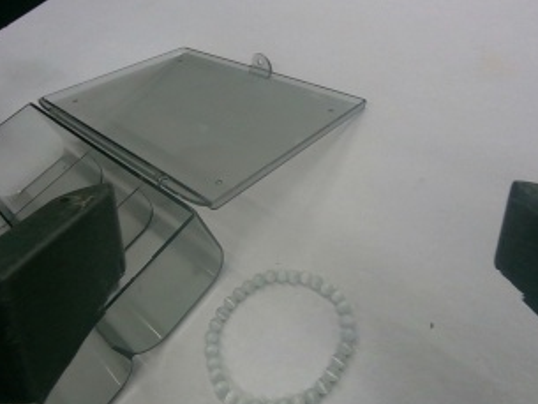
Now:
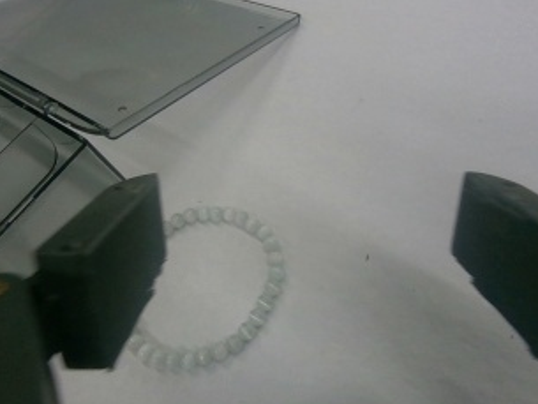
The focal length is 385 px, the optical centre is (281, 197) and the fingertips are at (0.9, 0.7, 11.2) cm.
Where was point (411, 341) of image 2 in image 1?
out of view
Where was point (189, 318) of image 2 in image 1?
[269, 370]
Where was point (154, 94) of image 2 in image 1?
[247, 170]
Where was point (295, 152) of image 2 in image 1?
[364, 224]
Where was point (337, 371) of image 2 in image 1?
out of view
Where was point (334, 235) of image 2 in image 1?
[401, 302]
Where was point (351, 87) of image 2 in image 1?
[413, 166]
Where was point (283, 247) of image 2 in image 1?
[355, 310]
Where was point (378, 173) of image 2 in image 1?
[441, 247]
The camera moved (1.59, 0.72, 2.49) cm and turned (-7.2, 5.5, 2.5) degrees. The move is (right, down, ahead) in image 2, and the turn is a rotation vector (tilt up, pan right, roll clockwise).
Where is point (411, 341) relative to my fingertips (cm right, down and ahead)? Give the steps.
Same point in image 1: out of view, so can't triangulate
Depth ≈ 12.2 cm
Right of the camera = (x − centre x) × depth / focal length = (411 − 281) × 12.2 / 385 = 4.1 cm
Down from the camera = (y − centre y) × depth / focal length = (341 − 197) × 12.2 / 385 = 4.6 cm
Offset = (right, down, depth) − fingertips = (4.1, 4.6, 12.2) − (0.9, 0.7, 11.2) = (3.2, 3.9, 1.0) cm
Would the fingertips close on that exact spot? no
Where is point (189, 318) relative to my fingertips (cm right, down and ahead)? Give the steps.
Same point in image 1: (269, 370)
Lens distortion: small
Without the rotation = (269, 370) rotated by (7.2, -5.5, -2.5) degrees = (239, 317)
Parallax in x = 239 − 189 = 50 px
Pixels from centre = 239 − 281 = -42 px
Depth = (focal length × move right − pixels from centre × move ahead) / parallax = (385 × 1.59 − (-42) × 2.49) / 50 = (612.15 − (-104.58)) / 50 = 716.73 / 50 = 14.3 cm
Right of the camera = (x − centre x) × depth / focal length = (189 − 281) × 14.3 / 385 = -3.4 cm
Down from the camera = (y − centre y) × depth / focal length = (318 − 197) × 14.3 / 385 = 4.5 cm
Offset = (right, down, depth) − fingertips = (-3.4, 4.5, 14.3) − (0.9, 0.7, 11.2) = (-4.3, 3.8, 3.1) cm
Would the fingertips close on that exact spot? no
